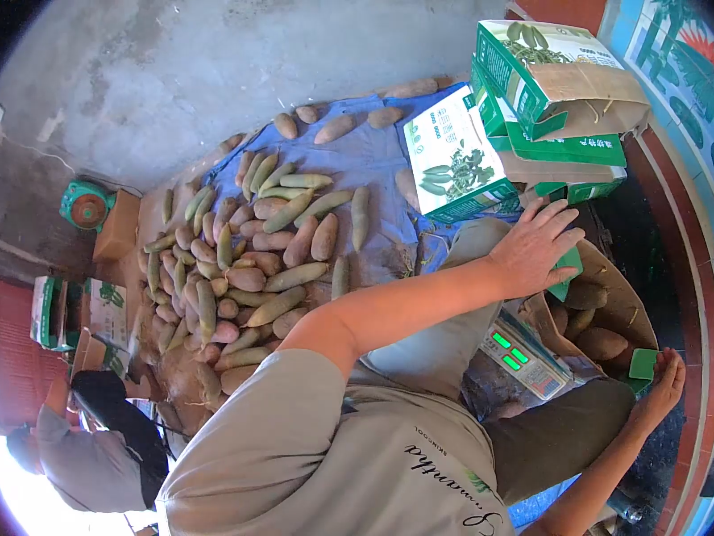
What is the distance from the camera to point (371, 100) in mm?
965

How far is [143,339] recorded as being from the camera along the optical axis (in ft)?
2.999

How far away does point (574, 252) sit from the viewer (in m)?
0.393

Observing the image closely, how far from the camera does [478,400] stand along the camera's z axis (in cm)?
65.6

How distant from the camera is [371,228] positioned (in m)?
0.861

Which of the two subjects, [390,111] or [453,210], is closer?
[453,210]

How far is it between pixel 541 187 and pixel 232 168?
1.149m

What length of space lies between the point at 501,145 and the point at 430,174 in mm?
219

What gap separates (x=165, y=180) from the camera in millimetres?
1117

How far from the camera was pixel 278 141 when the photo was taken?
3.420ft

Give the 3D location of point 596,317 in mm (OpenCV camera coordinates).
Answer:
(558, 109, 452)

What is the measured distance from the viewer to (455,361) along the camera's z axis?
38.1cm

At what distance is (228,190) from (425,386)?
40.65 inches

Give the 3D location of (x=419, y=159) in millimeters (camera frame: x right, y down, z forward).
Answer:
(180, -321, 752)

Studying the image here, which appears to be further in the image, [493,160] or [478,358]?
[478,358]

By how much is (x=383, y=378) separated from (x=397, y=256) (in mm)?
468

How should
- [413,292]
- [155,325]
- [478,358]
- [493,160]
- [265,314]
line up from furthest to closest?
1. [155,325]
2. [265,314]
3. [478,358]
4. [493,160]
5. [413,292]

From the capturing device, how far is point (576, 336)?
1.537 feet

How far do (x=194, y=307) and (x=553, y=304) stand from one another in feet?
3.226

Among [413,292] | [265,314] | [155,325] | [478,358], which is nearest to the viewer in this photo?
[413,292]

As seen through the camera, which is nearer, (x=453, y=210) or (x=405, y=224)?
(x=453, y=210)

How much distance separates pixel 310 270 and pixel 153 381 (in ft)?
2.737

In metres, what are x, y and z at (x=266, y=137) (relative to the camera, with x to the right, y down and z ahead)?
(-0.399, -0.567, 1.058)
